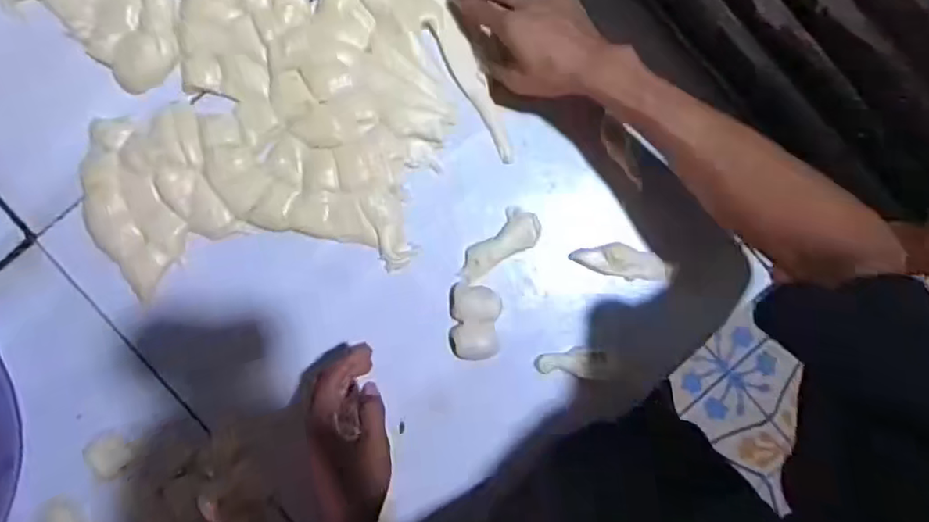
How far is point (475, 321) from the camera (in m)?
0.581
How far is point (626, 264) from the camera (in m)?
0.587
